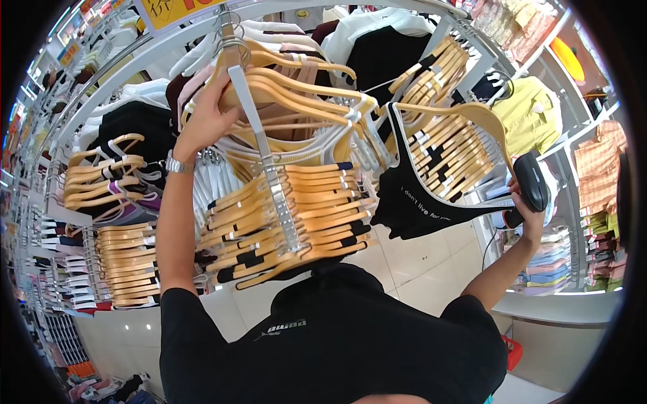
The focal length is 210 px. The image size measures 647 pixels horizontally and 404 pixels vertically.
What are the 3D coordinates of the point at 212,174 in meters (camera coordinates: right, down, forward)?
(-0.369, -0.092, 0.665)

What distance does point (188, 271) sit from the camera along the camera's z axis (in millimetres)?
303

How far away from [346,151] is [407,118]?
0.228 meters

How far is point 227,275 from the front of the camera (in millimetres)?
391

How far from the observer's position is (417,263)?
137.7 cm

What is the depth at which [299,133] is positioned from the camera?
0.553 metres

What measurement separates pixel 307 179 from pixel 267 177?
132 mm

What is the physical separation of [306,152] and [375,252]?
45.77 inches

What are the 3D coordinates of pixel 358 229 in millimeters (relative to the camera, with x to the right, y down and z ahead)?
(98, 67, 475)

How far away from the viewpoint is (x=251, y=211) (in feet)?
1.312

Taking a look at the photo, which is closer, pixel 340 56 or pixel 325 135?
pixel 325 135

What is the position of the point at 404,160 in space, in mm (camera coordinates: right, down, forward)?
(208, -97, 456)

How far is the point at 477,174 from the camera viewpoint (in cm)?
42.4

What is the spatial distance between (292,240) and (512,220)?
442 millimetres

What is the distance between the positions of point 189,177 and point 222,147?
7.41 inches

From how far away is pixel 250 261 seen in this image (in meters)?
0.393

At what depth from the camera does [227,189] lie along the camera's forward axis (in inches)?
27.50

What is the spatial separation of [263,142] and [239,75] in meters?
0.136

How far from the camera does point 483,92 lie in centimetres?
94.0
